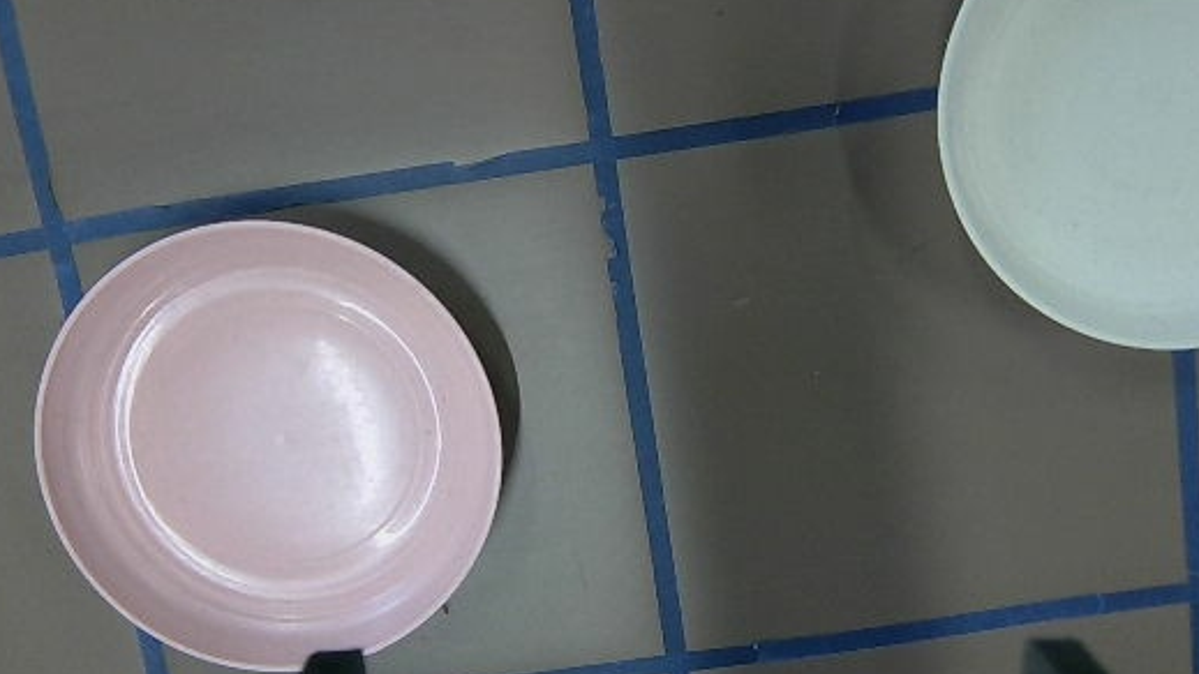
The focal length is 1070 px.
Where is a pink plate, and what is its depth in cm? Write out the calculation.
Position in the image: (271, 442)
Edges: (43, 494), (492, 395)
Apparent span = √((492 - 43)² + (494 - 395)²) = 460 px
Physical span ≈ 21.0 cm
Distance from the camera = focal length · physical span / apparent span = 1070 · 21.0 / 460 = 48.8 cm
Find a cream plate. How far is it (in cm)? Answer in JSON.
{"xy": [1140, 98], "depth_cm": 45.4}
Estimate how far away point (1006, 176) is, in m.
0.458
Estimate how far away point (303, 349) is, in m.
0.481
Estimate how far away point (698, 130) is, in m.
0.465
